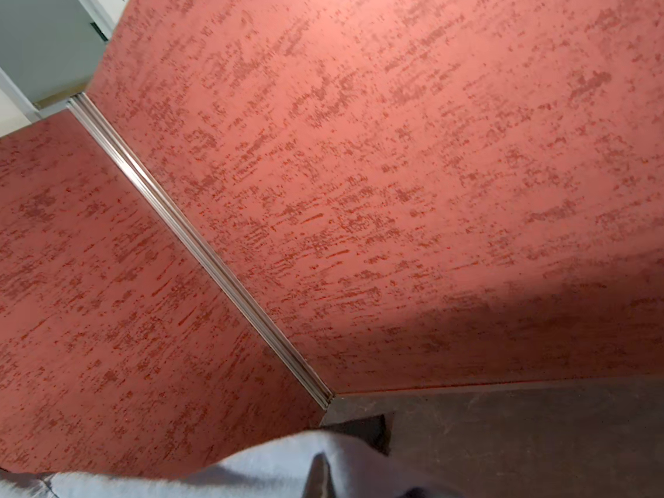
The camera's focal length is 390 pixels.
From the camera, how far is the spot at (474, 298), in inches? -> Approximately 28.1 in.
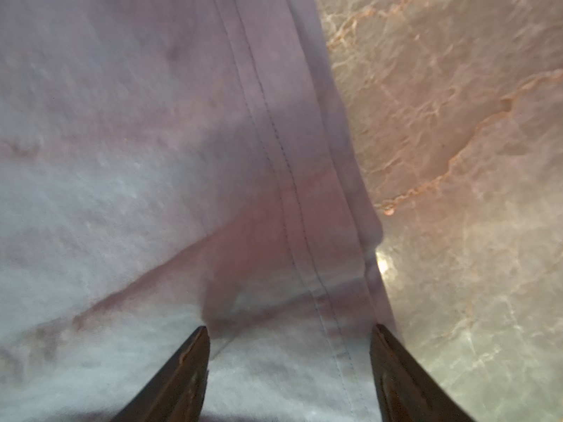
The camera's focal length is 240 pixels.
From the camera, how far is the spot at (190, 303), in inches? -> Approximately 3.9 in.
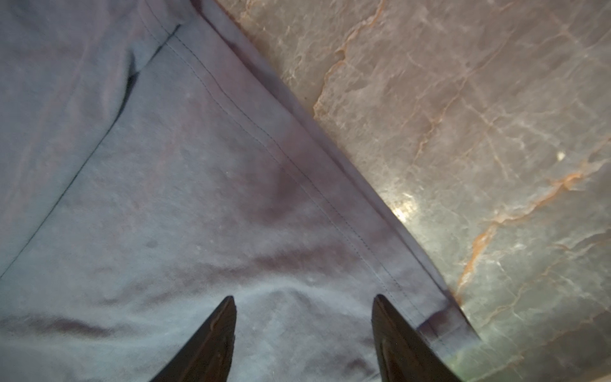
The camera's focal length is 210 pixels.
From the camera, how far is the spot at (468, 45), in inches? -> Approximately 4.1 in.
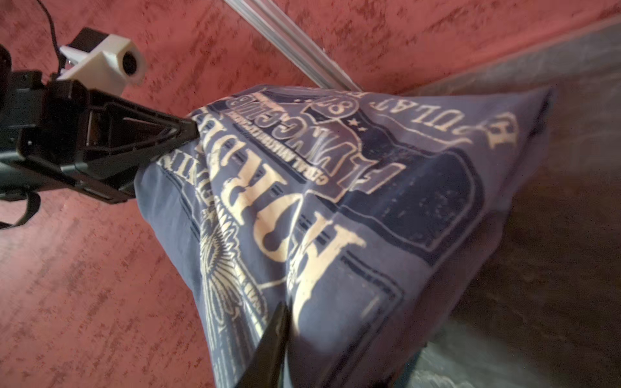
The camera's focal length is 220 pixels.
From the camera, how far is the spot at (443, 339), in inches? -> Approximately 5.7 in.
